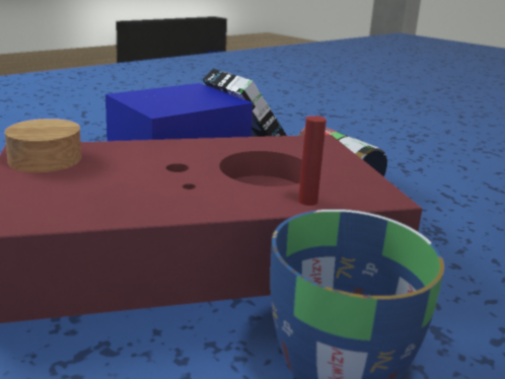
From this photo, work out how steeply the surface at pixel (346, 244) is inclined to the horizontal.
Approximately 86 degrees.
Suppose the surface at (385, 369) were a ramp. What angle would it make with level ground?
Approximately 78 degrees.
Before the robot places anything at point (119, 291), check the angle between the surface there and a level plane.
Approximately 90 degrees.
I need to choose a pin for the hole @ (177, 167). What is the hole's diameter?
Approximately 1.2 centimetres.
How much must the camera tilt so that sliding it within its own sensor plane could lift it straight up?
Approximately 24 degrees.
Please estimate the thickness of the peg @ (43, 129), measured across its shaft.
Approximately 3.7 centimetres.
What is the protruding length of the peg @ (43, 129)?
Approximately 1.7 centimetres.
